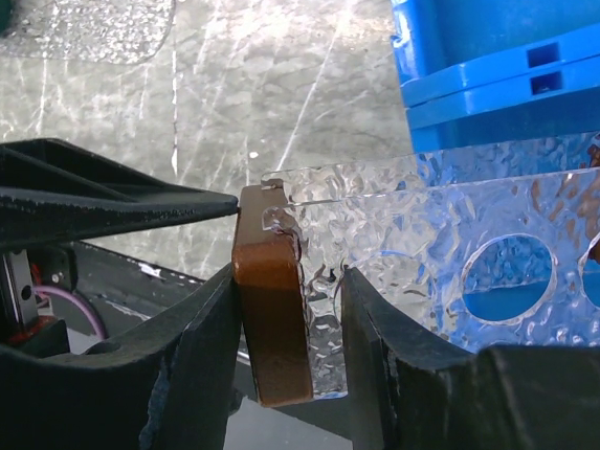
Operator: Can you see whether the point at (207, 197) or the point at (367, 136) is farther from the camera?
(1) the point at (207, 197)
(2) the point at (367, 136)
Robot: 2
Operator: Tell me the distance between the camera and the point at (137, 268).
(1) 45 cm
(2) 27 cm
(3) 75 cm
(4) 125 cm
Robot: 1
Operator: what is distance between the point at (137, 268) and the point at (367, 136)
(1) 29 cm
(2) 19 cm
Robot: 1
